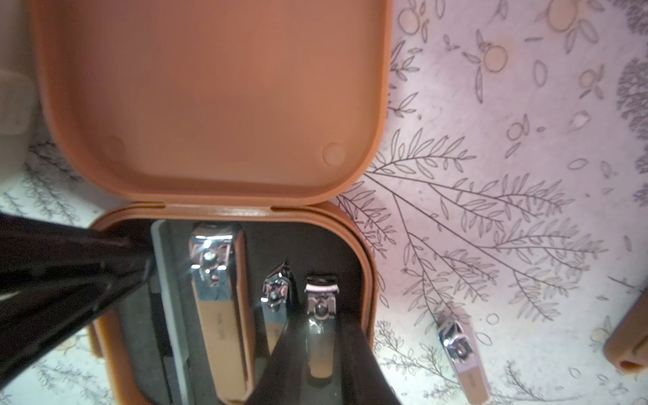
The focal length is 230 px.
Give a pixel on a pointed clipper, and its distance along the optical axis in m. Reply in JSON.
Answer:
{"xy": [277, 298], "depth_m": 0.090}

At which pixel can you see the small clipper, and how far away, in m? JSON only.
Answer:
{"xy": [321, 298], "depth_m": 0.089}

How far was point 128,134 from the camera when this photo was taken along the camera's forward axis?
0.269 ft

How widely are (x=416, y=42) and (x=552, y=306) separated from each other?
0.428 ft

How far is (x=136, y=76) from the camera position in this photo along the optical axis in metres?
0.078

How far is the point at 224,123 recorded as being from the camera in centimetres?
8.2

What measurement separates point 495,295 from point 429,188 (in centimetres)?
6.2

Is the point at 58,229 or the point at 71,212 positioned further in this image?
the point at 71,212

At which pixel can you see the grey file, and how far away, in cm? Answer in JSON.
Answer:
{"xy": [168, 298], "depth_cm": 9.3}

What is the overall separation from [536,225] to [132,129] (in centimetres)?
16.6

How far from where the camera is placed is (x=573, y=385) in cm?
12.3

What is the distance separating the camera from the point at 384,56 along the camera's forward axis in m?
0.075

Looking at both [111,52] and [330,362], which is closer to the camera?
[111,52]

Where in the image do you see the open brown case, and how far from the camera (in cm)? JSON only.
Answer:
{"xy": [366, 267], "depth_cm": 8.5}

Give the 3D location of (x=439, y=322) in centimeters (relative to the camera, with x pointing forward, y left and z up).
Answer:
(11.2, -5.9, -5.6)

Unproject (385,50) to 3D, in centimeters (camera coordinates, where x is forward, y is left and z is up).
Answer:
(7.4, -2.1, 4.5)

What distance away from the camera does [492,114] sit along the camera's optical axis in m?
0.087

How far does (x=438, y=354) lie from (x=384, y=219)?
0.252 ft

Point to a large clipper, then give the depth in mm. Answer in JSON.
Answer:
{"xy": [217, 308], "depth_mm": 86}

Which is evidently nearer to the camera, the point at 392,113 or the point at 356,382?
the point at 356,382

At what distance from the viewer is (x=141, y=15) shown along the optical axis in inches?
2.94

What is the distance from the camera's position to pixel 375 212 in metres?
0.097
